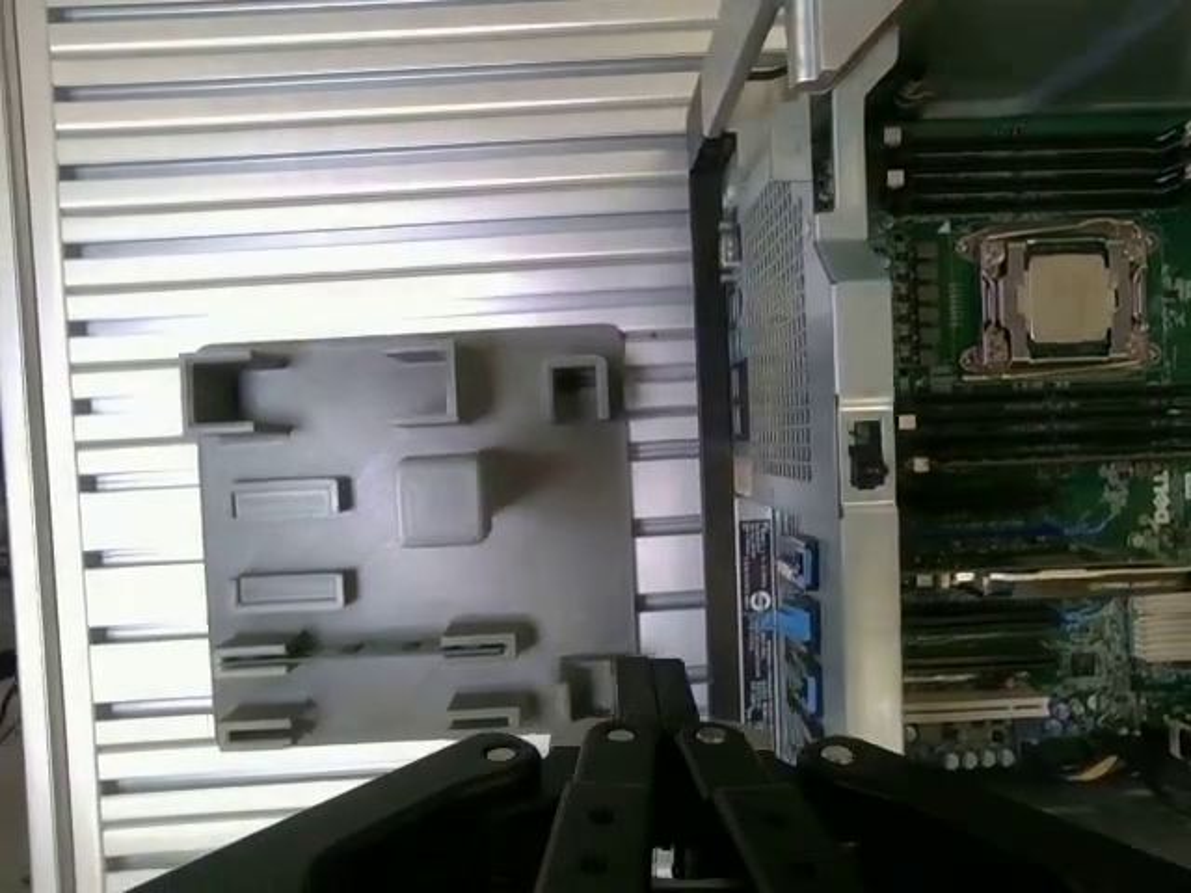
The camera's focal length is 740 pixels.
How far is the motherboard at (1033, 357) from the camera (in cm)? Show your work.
True span ≈ 31.8 cm
Opposite edges: (1030, 118), (1039, 761)
Span in pixels = √((1039 − 1030)² + (761 − 118)²) = 643 px
Distance = focal length × true span ÷ span in pixels = 740 × 31.8 ÷ 643 = 36.6 cm
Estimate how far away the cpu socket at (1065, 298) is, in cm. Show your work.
True span ≈ 8.1 cm
Opposite edges: (981, 301), (1145, 296)
Span in pixels = √((1145 − 981)² + (301 − 296)²) = 164 px
Distance = focal length × true span ÷ span in pixels = 740 × 8.1 ÷ 164 = 36.5 cm
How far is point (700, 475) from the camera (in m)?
0.369
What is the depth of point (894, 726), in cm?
21.0
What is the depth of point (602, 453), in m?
0.373
